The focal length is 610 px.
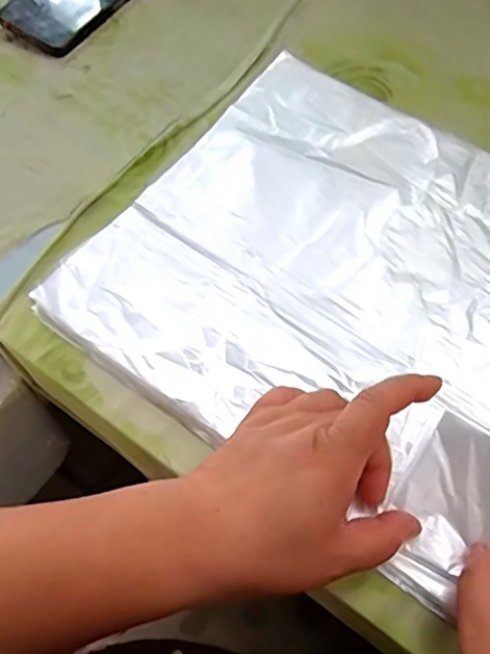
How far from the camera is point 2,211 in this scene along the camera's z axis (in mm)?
497

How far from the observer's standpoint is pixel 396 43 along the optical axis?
55.0 centimetres

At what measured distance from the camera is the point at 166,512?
0.291m

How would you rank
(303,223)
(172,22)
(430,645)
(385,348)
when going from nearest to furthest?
(430,645) → (385,348) → (303,223) → (172,22)

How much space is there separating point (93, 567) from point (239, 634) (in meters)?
0.188

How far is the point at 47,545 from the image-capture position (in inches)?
10.86

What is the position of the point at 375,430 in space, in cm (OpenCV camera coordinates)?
(6.7, 5.3, 30.7)

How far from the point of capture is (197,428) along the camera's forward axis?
15.25 inches

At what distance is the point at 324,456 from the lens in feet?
0.977

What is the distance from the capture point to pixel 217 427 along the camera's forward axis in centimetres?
37.8

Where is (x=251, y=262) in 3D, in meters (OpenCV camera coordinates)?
(0.005, -0.046, 0.446)

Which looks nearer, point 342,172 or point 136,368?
point 136,368

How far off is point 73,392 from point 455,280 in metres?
0.271

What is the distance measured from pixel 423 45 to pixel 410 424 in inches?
14.07

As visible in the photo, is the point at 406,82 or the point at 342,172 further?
the point at 406,82

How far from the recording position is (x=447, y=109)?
513mm

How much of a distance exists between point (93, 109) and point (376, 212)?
0.269 metres

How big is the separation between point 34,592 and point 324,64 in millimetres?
473

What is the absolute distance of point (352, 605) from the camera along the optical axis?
12.68 inches

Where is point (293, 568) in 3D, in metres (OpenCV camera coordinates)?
(0.024, 0.116, 0.285)

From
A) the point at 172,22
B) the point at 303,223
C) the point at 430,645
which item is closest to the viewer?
the point at 430,645

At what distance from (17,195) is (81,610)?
0.342 metres
